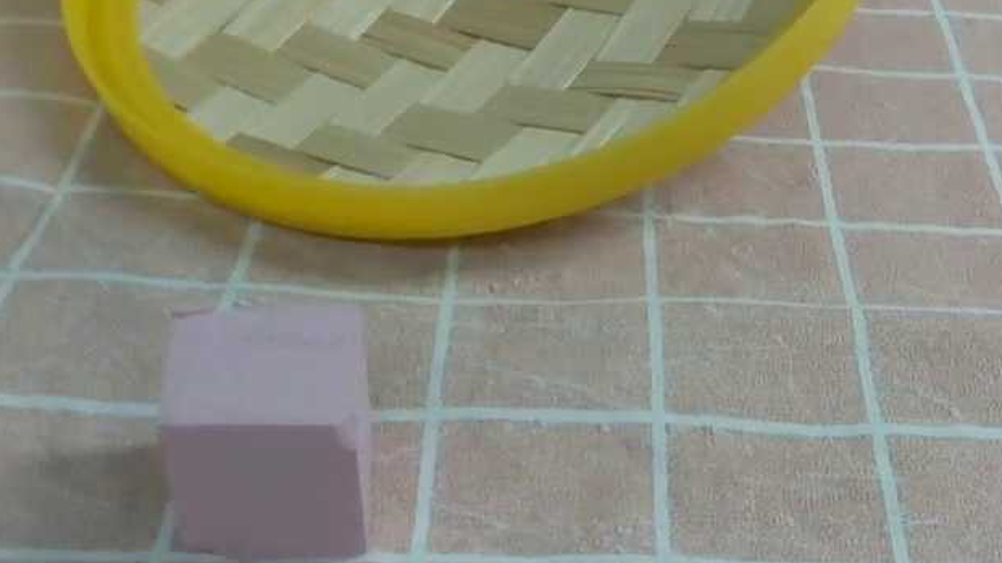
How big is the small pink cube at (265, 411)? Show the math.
Actual span ≈ 4.8 cm
Endpoints: (265, 308), (265, 558)
Apparent span = 558 − 308 = 250 px
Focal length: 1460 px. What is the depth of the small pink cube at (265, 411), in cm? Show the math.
Depth = focal length × actual span ÷ apparent span = 1460 × 4.8 ÷ 250 = 28.0 cm
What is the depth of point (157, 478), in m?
0.297
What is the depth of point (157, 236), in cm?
35.5
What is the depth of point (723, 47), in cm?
36.6
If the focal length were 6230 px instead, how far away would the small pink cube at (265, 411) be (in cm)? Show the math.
Depth = focal length × actual span ÷ apparent span = 6230 × 4.8 ÷ 250 = 119.6 cm
